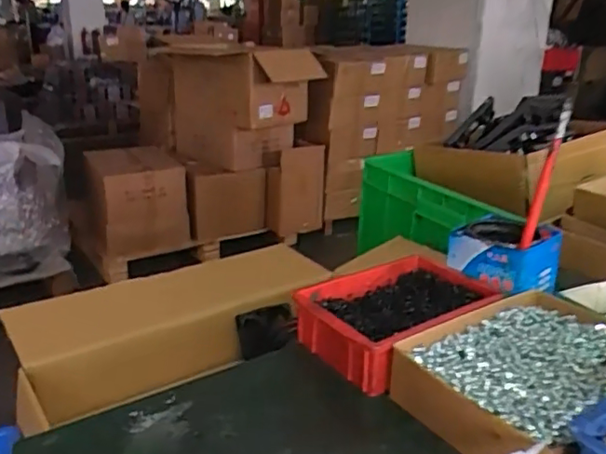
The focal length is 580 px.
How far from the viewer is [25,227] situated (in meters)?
2.376

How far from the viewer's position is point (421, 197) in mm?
1186

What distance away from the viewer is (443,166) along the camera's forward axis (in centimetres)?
125.1

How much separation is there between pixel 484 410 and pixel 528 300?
21.4 centimetres

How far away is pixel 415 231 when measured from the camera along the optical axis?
48.18 inches

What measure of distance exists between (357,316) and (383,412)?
0.128m

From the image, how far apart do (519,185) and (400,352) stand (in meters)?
0.791

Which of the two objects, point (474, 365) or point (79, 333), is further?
point (79, 333)

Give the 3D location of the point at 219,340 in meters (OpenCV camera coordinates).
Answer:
(-0.141, 0.192, 0.970)

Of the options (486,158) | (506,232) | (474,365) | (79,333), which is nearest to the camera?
(474,365)

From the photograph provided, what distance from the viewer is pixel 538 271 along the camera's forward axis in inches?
25.58

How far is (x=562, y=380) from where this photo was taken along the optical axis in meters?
0.505

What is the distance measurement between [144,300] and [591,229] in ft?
2.222

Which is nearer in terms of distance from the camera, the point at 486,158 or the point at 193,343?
the point at 193,343

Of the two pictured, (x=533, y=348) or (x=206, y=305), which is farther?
(x=206, y=305)

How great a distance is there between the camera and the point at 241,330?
3.205 ft

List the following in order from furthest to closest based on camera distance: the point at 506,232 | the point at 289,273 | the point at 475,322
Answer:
1. the point at 289,273
2. the point at 506,232
3. the point at 475,322

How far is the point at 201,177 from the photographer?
2.863m

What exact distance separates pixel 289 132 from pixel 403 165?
1.708 metres

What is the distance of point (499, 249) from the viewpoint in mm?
640

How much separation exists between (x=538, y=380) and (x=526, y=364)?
0.028 metres

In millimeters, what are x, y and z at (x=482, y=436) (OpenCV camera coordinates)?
(137, 161, 442)

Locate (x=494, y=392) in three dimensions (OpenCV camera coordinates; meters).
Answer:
(0.157, 0.136, 0.474)
